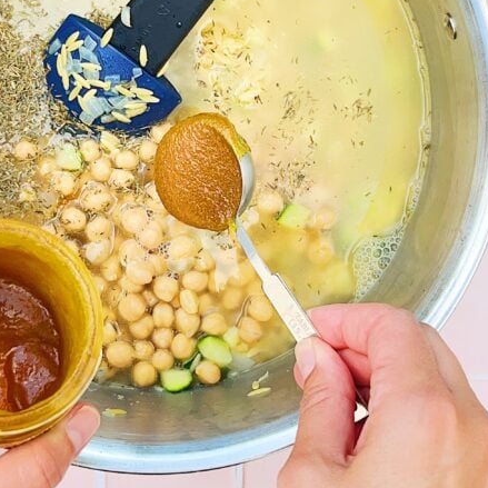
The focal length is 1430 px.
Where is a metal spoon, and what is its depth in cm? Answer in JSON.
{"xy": [272, 278], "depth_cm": 52.0}
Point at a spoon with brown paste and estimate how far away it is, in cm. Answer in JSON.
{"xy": [220, 199], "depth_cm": 55.8}
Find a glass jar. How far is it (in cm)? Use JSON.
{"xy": [22, 268], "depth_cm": 45.4}
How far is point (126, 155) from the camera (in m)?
0.581
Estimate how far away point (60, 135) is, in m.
0.587
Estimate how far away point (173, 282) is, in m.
0.586
